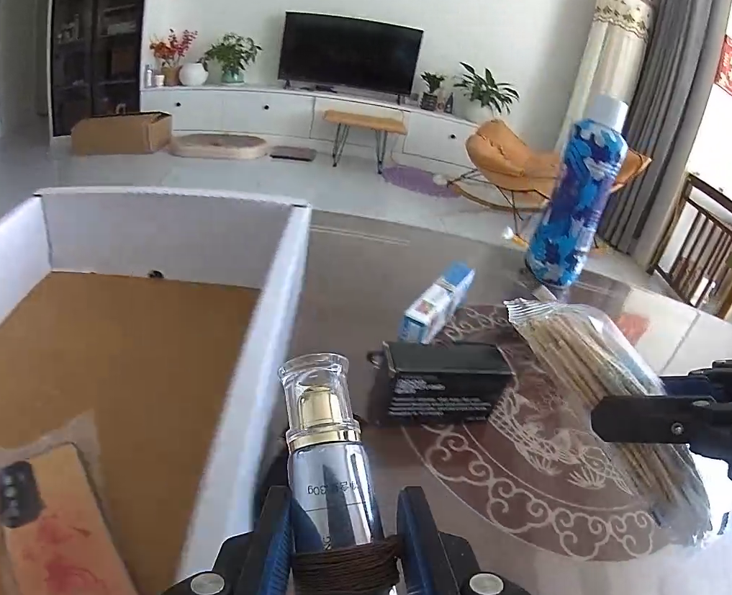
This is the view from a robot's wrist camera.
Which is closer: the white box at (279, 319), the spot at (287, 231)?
white box at (279, 319)
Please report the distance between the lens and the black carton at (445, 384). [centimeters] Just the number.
32.5
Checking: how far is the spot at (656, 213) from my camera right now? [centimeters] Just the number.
232.0
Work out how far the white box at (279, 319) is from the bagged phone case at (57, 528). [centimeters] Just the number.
19.6
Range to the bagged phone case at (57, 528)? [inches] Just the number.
7.7
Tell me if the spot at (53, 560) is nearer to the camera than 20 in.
yep
